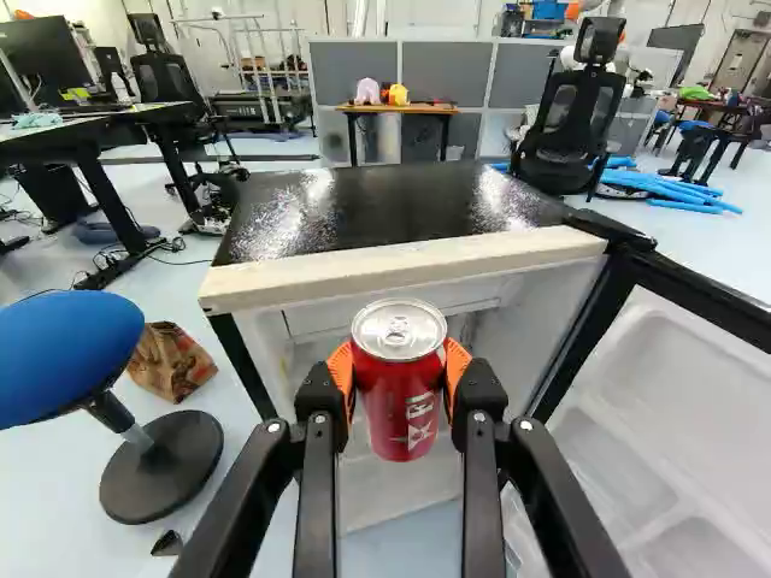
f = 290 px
**Question:** Verify: width of the red can > 1.1 inches?
[1] No [2] Yes
**Answer:** [2] Yes

**Question:** longest dimension the red can
[1] 1.4 inches [2] 2.5 inches [3] 4.2 inches [4] 0.8 inches
**Answer:** [3] 4.2 inches

**Question:** what is distance of the red can to the camera
[1] 20.0 inches [2] 35.9 inches [3] 11.2 inches [4] 6.2 inches
**Answer:** [4] 6.2 inches

**Question:** Find the depth of the brown paper bag at column 170, row 364.
[1] 19.6 inches [2] 36.9 inches [3] 10.4 inches
**Answer:** [2] 36.9 inches

